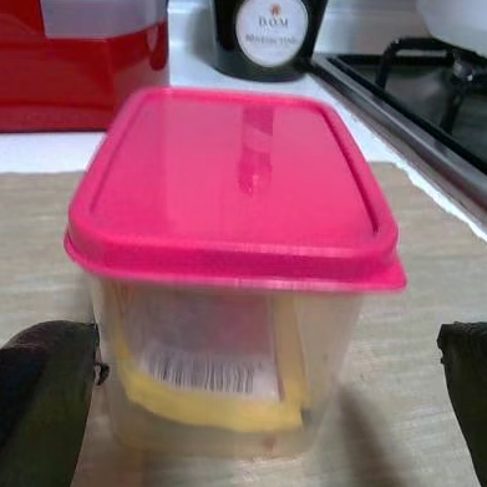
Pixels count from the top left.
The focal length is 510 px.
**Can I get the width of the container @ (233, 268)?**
5.7 centimetres

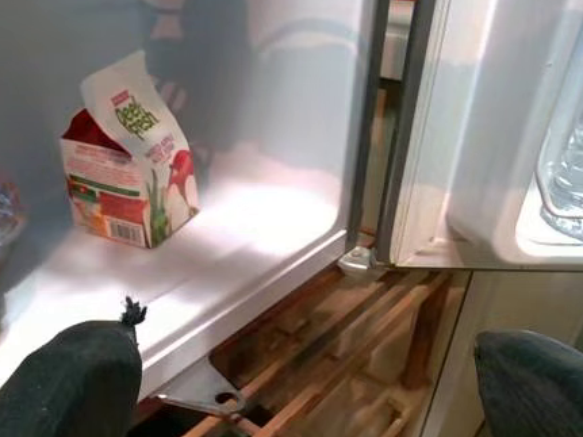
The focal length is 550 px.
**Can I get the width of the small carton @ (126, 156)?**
8.7 centimetres

